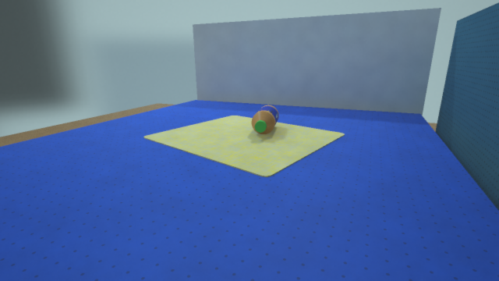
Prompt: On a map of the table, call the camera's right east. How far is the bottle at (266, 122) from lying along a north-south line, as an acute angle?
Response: about 12°

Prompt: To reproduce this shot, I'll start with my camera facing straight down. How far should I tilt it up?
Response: about 73°

